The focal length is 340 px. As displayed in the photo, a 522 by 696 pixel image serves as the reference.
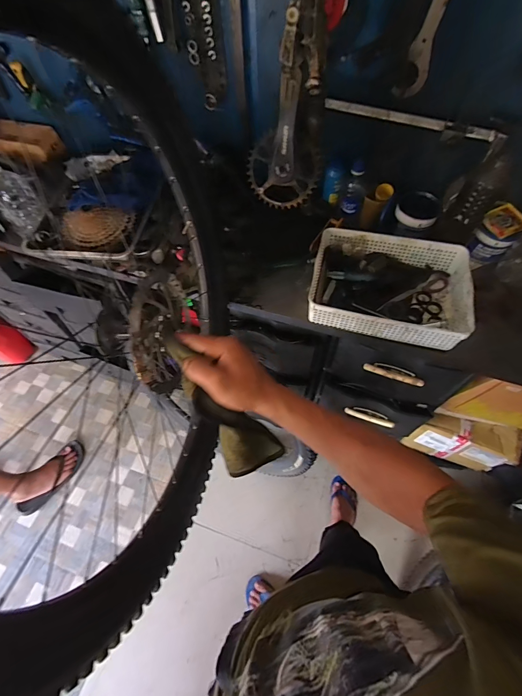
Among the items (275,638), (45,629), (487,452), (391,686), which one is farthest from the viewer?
(487,452)

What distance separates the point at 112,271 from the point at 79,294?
1.256ft

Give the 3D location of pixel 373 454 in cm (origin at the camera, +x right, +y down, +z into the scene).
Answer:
(13.1, 12.4, 39.5)

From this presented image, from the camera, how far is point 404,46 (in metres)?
0.641

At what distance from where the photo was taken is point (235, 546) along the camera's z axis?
4.305 ft

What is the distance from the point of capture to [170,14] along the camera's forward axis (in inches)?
27.48

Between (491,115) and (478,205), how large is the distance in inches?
6.63

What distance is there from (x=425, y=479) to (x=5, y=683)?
421mm

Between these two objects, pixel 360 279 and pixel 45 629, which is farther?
pixel 360 279

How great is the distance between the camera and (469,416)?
3.373ft

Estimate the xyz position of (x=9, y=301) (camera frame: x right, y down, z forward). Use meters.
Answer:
(-0.949, -0.177, 1.282)

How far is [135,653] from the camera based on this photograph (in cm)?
114.0

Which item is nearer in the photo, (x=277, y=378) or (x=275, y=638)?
(x=275, y=638)

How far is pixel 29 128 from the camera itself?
1.029m

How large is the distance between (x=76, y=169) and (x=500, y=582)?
3.911 feet

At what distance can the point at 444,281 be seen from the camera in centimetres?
81.7

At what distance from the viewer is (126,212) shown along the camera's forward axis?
2.752 feet

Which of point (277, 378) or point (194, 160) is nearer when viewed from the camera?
point (194, 160)

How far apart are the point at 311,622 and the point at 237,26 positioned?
1007 millimetres

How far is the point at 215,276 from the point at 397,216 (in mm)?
487

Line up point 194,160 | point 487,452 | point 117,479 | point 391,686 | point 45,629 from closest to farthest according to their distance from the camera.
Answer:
1. point 391,686
2. point 45,629
3. point 194,160
4. point 487,452
5. point 117,479

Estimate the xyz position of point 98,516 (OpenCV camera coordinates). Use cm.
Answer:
(-65.7, 68.3, 137.5)

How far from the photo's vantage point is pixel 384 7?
60.3 centimetres
